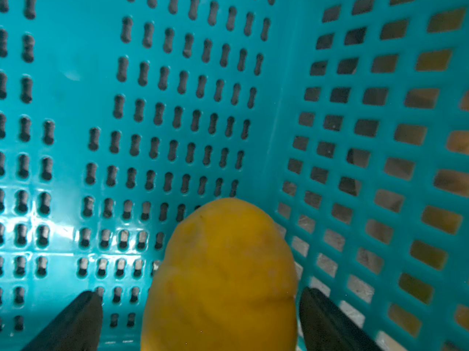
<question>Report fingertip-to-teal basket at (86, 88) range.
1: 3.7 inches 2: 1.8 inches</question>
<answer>1</answer>
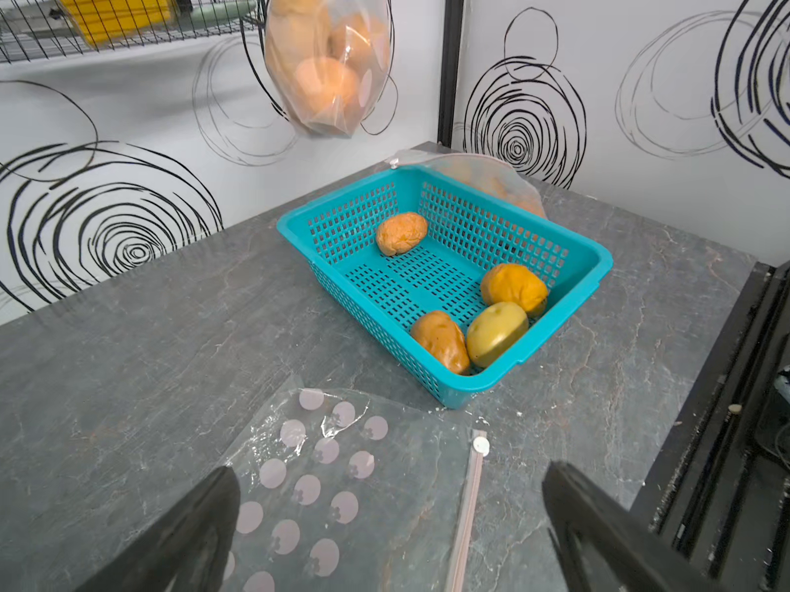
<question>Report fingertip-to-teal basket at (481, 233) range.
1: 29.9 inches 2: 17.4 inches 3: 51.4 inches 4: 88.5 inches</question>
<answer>2</answer>
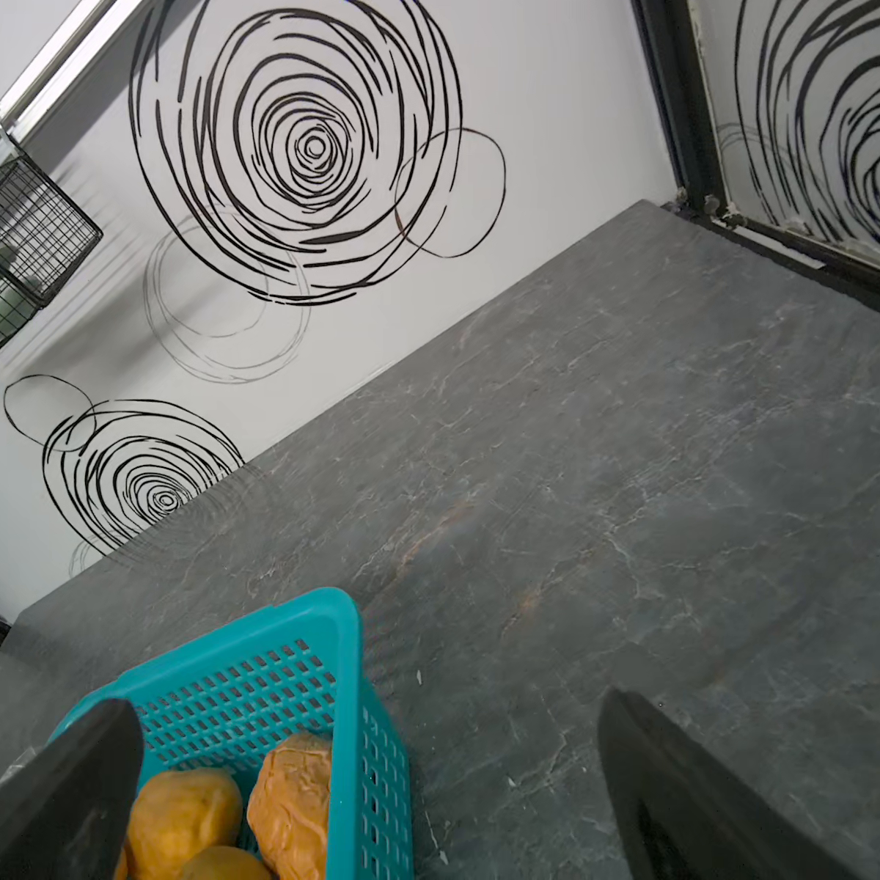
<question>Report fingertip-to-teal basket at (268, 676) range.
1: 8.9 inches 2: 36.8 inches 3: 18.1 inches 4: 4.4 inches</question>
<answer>1</answer>
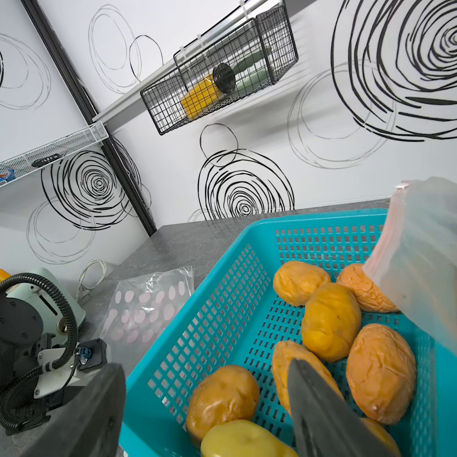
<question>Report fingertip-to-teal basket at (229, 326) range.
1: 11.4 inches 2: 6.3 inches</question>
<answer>1</answer>
